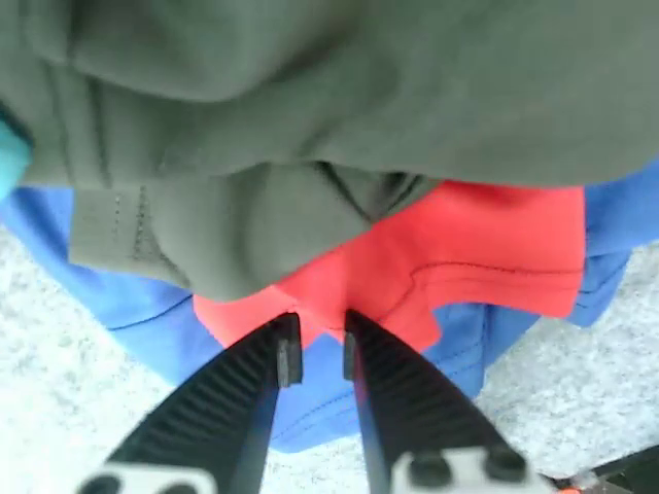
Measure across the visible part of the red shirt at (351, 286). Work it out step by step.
Actual span ≈ 12.3 cm
Endpoints: (202, 323), (584, 230)
Apparent span = √((584 − 202)² + (323 − 230)²) = 393 px
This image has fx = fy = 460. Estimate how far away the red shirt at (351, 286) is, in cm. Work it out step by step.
Distance from the camera = focal length × actual span / apparent span = 460 × 12.3 / 393 = 14.4 cm
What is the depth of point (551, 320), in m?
0.189
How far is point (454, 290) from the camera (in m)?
0.151
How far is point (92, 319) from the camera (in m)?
0.166
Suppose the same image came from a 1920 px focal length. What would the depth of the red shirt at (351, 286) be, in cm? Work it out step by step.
Distance from the camera = focal length × actual span / apparent span = 1920 × 12.3 / 393 = 60.1 cm
